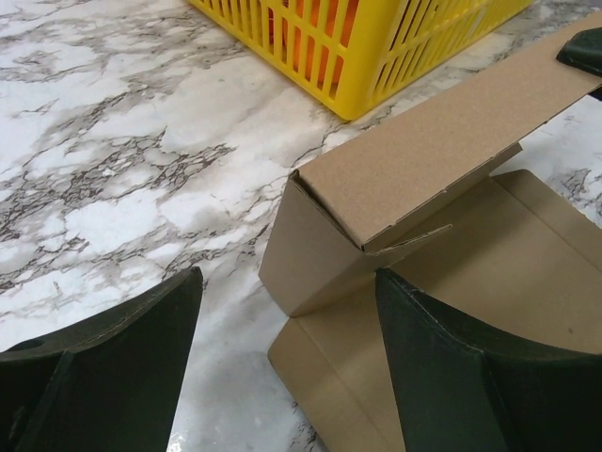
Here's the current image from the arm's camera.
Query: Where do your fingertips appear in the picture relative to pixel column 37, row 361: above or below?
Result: Above
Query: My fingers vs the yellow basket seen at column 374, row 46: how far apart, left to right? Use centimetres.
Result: Right 5.3 cm
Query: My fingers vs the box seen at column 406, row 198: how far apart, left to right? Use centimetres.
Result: Right 3.5 cm
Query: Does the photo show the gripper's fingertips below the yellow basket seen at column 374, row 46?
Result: Yes
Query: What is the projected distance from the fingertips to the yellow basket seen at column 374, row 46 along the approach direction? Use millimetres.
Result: About 162 mm
